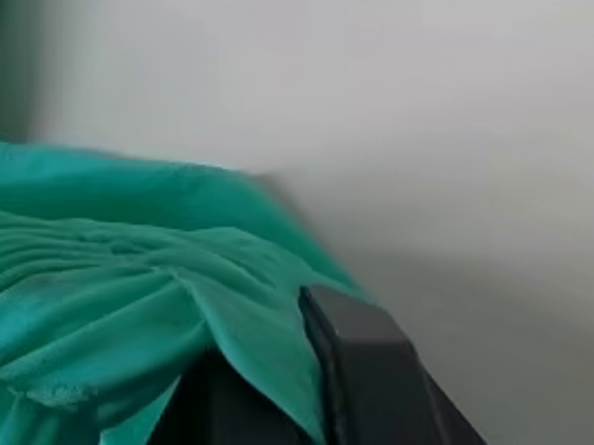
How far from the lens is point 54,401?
7.7 cm

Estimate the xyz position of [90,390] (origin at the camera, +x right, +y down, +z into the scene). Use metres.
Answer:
(-0.018, 0.015, 0.076)

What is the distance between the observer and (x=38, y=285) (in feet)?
0.28

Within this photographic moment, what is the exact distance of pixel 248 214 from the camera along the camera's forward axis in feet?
0.49

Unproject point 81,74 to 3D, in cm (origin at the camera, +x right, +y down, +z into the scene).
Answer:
(-5.9, -4.0, 23.5)

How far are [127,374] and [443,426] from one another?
1.05 inches

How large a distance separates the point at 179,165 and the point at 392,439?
0.10 meters

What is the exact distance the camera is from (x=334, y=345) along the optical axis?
72mm

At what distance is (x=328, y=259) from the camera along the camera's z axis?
137 millimetres

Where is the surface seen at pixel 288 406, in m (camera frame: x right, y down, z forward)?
(-0.001, 0.014, 0.067)

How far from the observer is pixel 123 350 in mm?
76

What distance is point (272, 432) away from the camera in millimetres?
65

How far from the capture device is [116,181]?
0.15 metres

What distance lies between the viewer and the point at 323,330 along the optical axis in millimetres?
75

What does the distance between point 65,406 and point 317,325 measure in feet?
0.08
